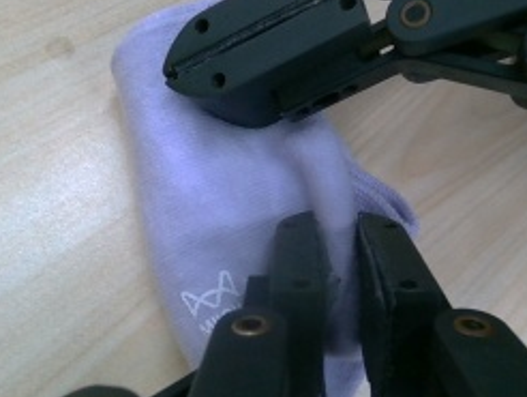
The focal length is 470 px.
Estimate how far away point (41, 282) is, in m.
0.105
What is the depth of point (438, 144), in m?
0.150
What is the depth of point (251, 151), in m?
0.091
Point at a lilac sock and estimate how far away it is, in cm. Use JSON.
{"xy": [213, 202], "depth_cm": 8.9}
